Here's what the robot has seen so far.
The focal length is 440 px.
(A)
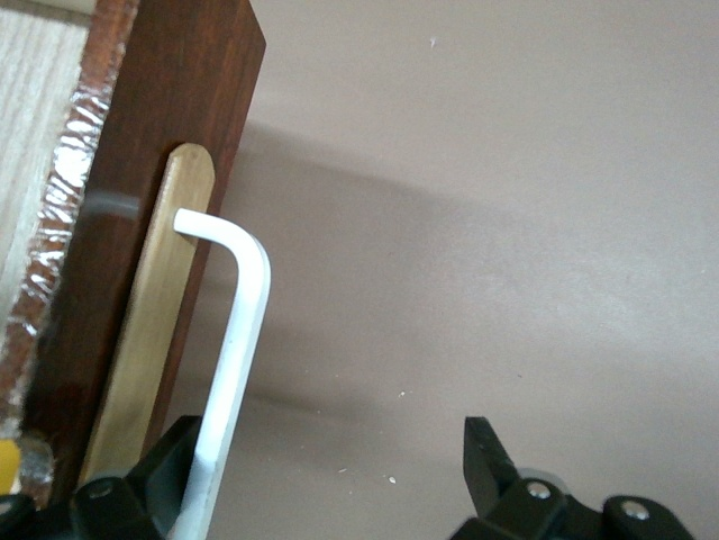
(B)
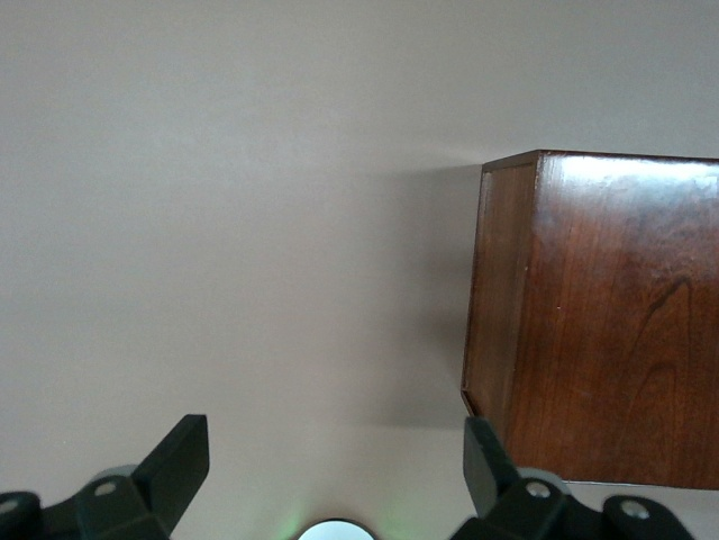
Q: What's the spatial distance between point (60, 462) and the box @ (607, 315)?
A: about 32.8 inches
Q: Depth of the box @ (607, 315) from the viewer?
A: about 17.0 inches
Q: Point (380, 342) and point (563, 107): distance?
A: about 16.6 inches
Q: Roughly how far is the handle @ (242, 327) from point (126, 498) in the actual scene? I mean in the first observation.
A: about 2.0 inches
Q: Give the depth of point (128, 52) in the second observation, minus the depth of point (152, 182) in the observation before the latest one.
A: 18.0 inches
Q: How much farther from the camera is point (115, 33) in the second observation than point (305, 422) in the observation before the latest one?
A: 12.2 inches
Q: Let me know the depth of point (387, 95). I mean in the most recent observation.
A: about 23.6 inches
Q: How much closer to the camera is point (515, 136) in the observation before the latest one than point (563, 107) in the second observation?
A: 12.1 inches
